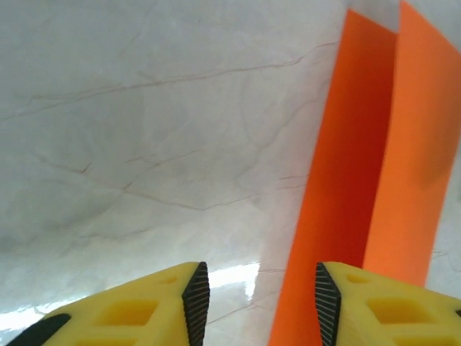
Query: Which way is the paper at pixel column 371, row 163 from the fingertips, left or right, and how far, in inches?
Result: right 2.2 inches
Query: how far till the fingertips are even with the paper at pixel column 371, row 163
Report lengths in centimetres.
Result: 7.9 centimetres
